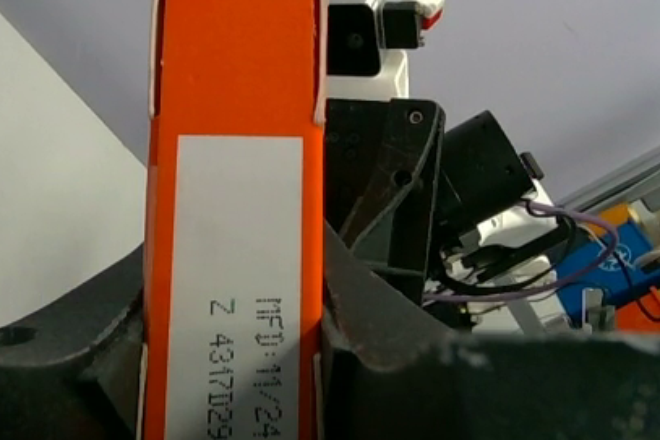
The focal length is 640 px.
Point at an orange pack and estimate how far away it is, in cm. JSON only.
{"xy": [235, 164], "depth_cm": 8.3}
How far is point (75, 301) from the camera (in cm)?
8.7
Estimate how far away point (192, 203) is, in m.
0.082
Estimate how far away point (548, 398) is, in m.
0.031
